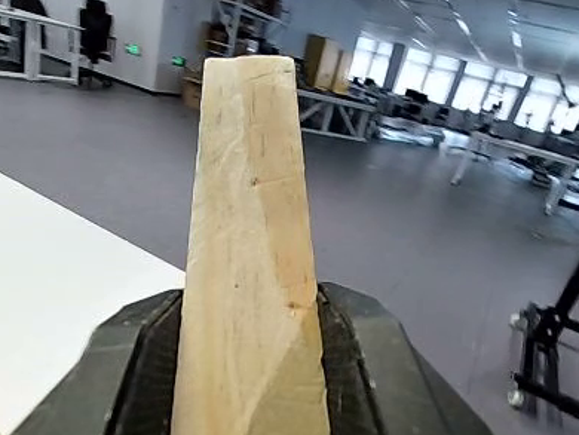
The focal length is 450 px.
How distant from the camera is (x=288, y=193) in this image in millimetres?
115

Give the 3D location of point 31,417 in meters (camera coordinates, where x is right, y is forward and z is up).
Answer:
(-0.035, 0.055, -0.027)

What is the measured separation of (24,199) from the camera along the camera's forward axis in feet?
2.008

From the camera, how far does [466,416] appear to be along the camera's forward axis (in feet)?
0.200

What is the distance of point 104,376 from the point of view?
6.2 cm

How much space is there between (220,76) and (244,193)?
0.151ft

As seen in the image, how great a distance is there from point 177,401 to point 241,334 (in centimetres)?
1.8

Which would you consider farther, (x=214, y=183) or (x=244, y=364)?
(x=214, y=183)

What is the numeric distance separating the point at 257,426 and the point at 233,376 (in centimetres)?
1.0

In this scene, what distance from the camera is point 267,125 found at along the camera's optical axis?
12.9 cm

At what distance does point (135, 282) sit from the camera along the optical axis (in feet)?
1.583

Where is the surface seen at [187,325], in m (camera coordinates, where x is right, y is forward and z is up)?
(-0.021, 0.088, -0.022)

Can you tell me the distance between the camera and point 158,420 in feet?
0.225

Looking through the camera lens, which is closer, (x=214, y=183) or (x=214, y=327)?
(x=214, y=327)

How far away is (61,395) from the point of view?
5.8cm

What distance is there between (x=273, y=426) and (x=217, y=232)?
0.154 ft

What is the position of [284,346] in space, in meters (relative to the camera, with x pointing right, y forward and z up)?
(-0.001, 0.087, -0.026)

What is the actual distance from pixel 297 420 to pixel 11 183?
0.715 m

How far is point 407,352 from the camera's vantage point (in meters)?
0.071

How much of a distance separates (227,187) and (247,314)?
37 mm
